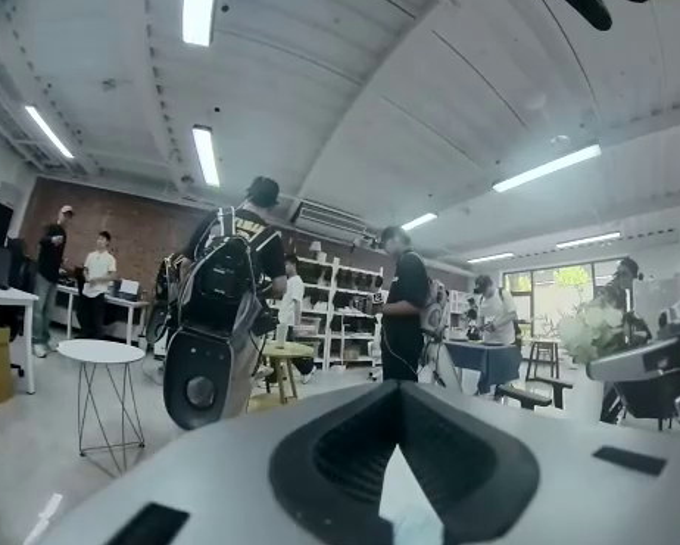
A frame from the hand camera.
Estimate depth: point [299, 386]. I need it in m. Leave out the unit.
2.78
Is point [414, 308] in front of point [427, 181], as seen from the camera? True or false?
True.
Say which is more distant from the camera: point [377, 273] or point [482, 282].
point [377, 273]
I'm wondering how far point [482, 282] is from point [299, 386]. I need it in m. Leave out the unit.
2.63
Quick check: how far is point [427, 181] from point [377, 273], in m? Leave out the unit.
2.09
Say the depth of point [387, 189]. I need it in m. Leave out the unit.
3.18
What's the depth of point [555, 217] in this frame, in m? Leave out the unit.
2.63
